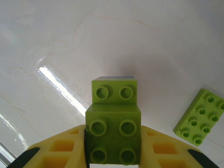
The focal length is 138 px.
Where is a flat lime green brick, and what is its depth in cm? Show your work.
Position in the image: (198, 117)
Edges: (185, 140), (216, 95)
Size in the image = √((216 − 185)² + (140 − 95)²) = 55 px
Physical size ≈ 6.3 cm
Distance = focal length × physical size / size in the image = 138 × 6.3 / 55 = 15.8 cm
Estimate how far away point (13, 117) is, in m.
0.190
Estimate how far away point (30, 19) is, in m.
0.169
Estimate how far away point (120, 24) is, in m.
0.161
